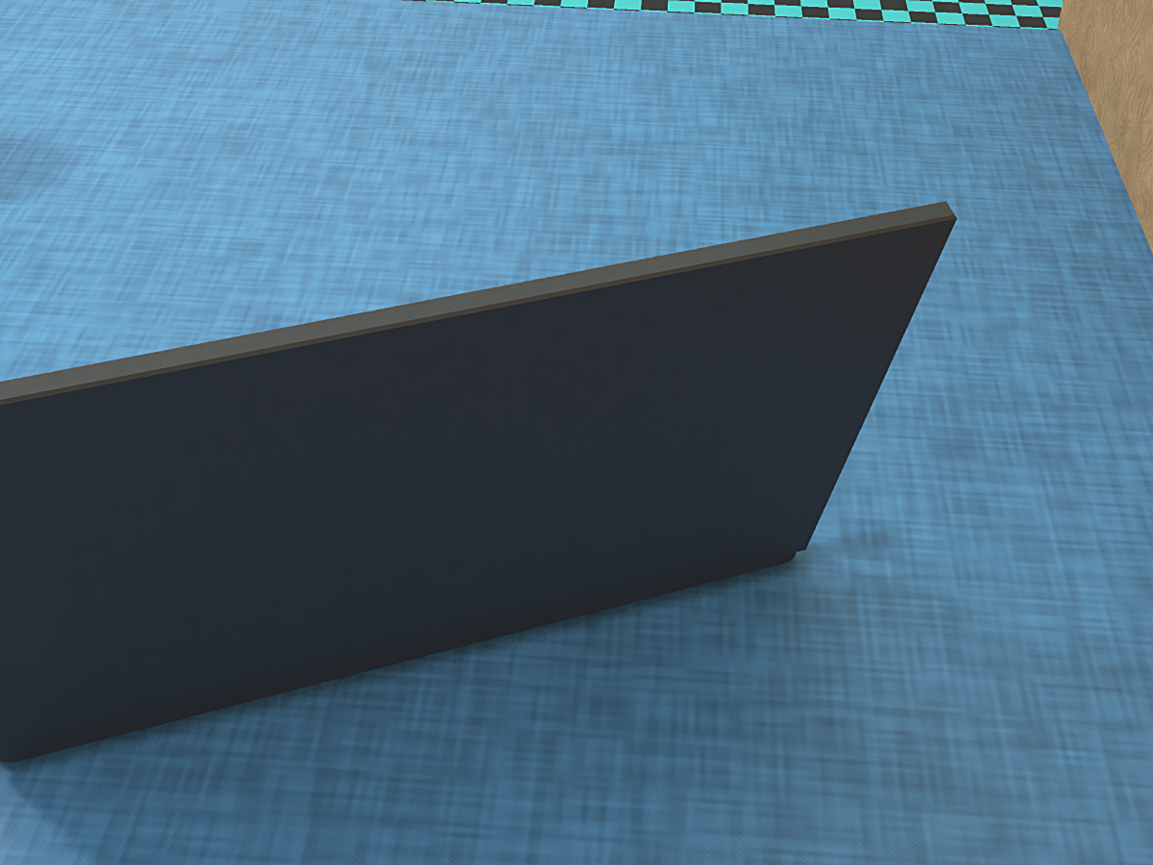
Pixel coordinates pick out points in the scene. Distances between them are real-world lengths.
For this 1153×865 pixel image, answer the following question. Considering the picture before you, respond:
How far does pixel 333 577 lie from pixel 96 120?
541 mm

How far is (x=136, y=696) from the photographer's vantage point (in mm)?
575

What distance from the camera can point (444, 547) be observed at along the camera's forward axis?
564mm

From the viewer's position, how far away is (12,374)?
77.4cm

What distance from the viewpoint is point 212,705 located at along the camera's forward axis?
60.2 cm

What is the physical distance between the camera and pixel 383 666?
62.3cm

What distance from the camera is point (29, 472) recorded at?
447 millimetres

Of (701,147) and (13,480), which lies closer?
(13,480)

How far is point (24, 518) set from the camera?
0.46m

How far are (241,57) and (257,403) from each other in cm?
66.2

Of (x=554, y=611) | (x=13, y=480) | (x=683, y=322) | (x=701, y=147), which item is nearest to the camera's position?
(x=13, y=480)

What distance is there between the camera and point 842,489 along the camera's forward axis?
0.72 m

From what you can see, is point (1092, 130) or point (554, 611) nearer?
point (554, 611)

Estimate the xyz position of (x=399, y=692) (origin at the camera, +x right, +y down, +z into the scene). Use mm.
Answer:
(-70, 103, 615)

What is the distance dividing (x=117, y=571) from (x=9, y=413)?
0.312 feet

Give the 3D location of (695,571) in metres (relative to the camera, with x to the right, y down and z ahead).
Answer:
(0.050, 0.058, 0.652)

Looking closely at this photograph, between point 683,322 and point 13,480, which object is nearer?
point 13,480

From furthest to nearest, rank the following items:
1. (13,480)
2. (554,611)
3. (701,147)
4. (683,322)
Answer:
(701,147), (554,611), (683,322), (13,480)

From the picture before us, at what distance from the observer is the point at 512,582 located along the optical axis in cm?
60.4

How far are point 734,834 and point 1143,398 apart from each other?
34.8cm

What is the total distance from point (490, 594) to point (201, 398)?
19.1 cm

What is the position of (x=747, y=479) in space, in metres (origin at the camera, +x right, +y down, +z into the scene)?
(0.066, 0.018, 0.601)
